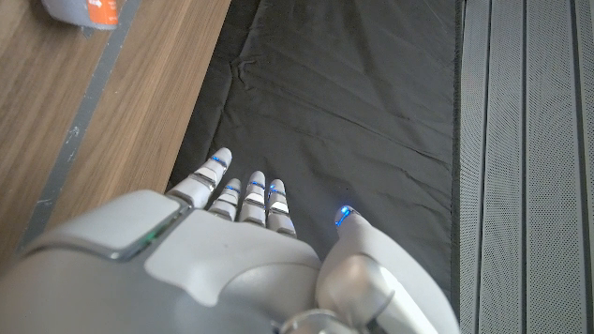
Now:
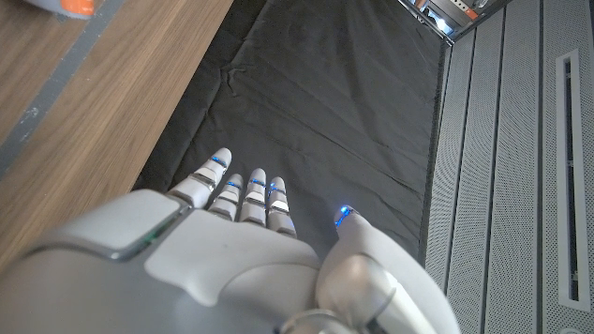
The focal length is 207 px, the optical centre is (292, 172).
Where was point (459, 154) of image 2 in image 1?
[483, 117]
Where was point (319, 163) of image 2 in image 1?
[340, 146]
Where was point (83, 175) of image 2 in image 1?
[123, 187]
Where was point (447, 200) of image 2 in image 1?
[474, 169]
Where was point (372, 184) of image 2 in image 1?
[396, 160]
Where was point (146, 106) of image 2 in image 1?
[168, 112]
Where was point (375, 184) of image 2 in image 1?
[399, 160]
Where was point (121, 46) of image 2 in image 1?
[140, 54]
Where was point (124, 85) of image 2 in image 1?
[147, 94]
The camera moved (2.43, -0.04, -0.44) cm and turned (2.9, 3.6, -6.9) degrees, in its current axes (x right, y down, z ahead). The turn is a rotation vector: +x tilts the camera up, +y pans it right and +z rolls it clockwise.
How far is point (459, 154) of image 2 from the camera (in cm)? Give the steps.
Match in image 1: (483, 117)
Lens distortion: small
Corrected for the turn = (483, 117) rotated by (-2.9, -3.6, 6.9) degrees = (463, 152)
Shift in x = 463 - 459 = 4 px, too small to triangulate
Depth: about 147.9 cm
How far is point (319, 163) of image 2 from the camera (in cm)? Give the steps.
Match in image 1: (340, 146)
Lens distortion: small
Corrected for the turn = (340, 146) rotated by (-2.9, -3.6, 6.9) degrees = (328, 162)
Shift in x = 328 - 319 = 9 px, too small to triangulate
Depth: about 61.2 cm
